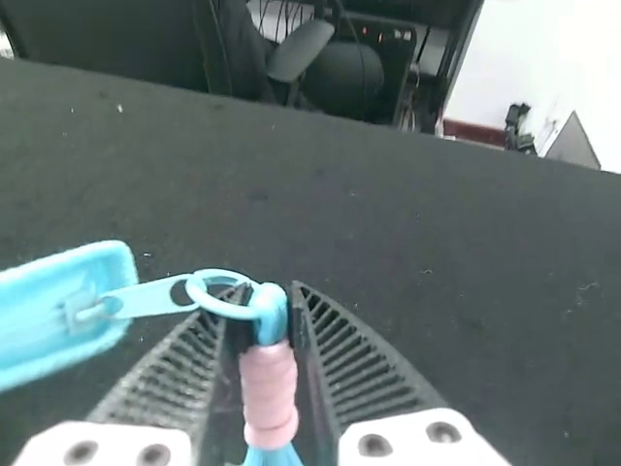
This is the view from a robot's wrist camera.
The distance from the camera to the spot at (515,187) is 33.0 centimeters.
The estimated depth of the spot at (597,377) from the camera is 22.9 centimeters.
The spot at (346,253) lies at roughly 27.7 centimeters from the camera.
